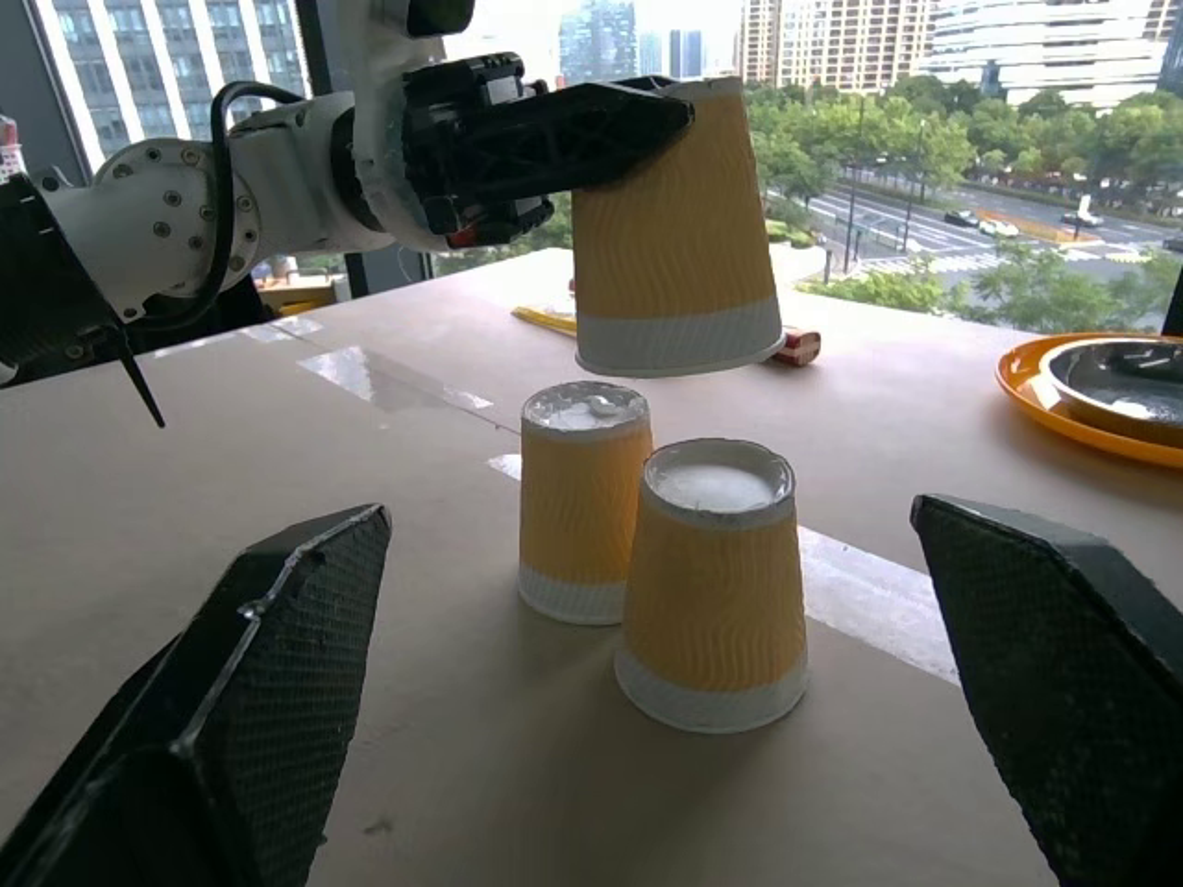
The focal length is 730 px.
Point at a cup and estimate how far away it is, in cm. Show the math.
Position in the image: (712, 656)
Edges: (711, 440), (711, 732)
Size in the image = 732 − 440 = 292 px
Actual size ≈ 10.3 cm
Distance = focal length × actual size / size in the image = 730 × 10.3 / 292 = 25.8 cm
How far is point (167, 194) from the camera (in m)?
0.268
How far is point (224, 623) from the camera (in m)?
0.067
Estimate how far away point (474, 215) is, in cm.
26.4
